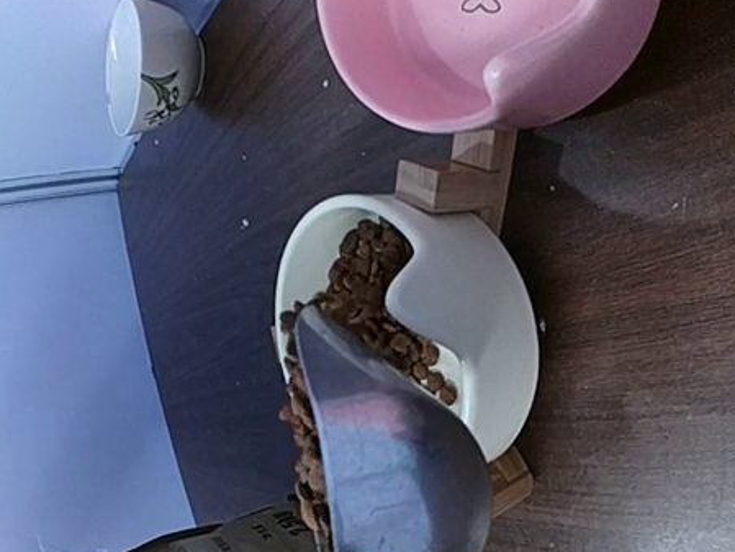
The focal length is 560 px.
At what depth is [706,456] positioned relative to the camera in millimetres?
160

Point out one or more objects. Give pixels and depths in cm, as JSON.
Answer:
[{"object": "scoop", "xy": [383, 479], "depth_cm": 9.5}, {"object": "white bowl", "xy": [465, 307], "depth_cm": 17.3}, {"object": "pink bowl", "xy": [457, 28], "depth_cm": 18.9}]

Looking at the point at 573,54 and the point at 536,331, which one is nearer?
the point at 573,54

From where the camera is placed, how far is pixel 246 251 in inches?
15.93

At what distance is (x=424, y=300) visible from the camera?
16.4cm

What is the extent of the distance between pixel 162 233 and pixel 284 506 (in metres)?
0.328

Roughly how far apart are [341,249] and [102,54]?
0.383 metres

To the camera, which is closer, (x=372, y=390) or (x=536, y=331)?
(x=372, y=390)

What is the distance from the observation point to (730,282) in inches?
5.91

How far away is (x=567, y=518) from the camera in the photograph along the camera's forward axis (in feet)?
0.688

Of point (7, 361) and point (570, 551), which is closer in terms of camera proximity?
point (570, 551)

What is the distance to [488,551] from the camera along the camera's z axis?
0.249 meters

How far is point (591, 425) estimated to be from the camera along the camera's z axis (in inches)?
7.78

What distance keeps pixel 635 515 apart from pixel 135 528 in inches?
25.94

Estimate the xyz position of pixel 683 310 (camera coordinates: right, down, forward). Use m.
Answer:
(0.105, 0.010, 0.165)

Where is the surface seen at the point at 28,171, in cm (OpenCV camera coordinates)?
(-44.5, -14.4, 63.2)

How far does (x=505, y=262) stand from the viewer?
0.197 m
